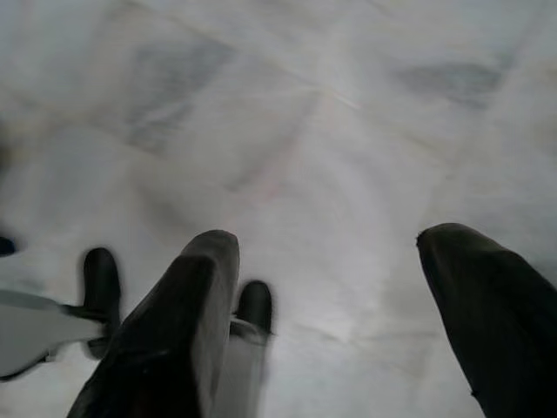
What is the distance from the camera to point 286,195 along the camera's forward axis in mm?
625

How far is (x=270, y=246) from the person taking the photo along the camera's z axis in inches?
24.49

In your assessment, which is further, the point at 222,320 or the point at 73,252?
the point at 73,252

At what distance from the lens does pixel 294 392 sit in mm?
621

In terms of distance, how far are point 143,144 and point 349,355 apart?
54.0cm

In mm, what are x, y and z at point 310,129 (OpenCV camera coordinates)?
(59, -133, 623)

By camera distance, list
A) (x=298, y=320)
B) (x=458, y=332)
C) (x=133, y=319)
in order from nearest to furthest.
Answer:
(x=133, y=319), (x=458, y=332), (x=298, y=320)

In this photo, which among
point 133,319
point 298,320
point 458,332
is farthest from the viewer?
point 298,320

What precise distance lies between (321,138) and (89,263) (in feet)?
1.443

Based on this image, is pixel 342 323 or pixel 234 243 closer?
pixel 234 243

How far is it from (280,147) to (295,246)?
178mm

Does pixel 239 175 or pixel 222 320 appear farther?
pixel 239 175

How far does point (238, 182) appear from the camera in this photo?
2.044 ft

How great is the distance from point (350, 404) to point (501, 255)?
2.162 feet

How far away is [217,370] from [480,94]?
74.8 cm

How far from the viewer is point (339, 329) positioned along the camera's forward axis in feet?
2.043

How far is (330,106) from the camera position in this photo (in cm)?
62.5

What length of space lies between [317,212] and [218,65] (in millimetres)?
313

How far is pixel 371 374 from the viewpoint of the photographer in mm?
626

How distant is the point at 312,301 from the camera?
2.040 ft

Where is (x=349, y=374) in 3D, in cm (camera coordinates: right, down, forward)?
(13.0, 30.4, 62.5)

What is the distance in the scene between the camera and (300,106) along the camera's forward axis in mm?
621

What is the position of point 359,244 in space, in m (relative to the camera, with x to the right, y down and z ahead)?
(0.149, 0.072, 0.628)
